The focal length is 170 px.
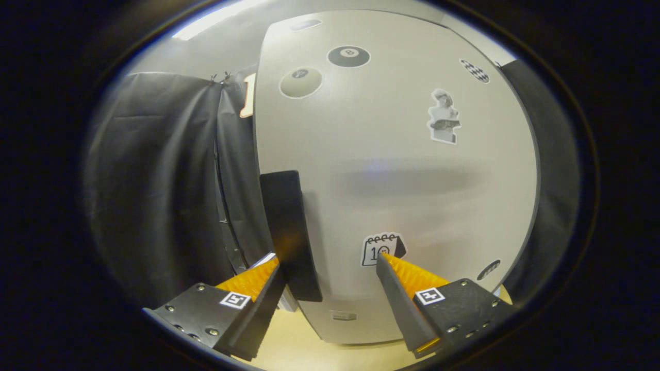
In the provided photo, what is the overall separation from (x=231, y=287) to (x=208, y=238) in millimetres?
958

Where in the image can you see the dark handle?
(289, 232)

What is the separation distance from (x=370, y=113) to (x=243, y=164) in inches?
31.78

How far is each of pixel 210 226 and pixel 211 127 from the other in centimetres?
68.4

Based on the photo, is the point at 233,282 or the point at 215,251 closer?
the point at 233,282

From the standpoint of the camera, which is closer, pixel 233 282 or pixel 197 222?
pixel 233 282

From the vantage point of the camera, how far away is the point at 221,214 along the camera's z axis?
0.822m

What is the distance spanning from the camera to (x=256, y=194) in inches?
30.73

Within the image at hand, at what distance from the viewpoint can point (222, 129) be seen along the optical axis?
76.7 centimetres

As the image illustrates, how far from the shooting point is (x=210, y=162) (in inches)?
30.73

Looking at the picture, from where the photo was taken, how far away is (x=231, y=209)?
814 mm

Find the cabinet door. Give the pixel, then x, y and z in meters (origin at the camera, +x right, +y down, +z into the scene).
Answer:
(402, 170), at (0.063, -0.023, 0.146)

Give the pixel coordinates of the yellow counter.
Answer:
(299,345)

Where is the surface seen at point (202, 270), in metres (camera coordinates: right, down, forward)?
(-0.771, 0.528, 0.656)

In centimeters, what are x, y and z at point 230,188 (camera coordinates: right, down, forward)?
(-56.3, -2.4, 79.8)

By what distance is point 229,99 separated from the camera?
29.28 inches

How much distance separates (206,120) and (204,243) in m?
0.844

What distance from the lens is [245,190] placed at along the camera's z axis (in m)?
0.787

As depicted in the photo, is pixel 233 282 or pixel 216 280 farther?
pixel 216 280

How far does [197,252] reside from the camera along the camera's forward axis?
67.0 centimetres
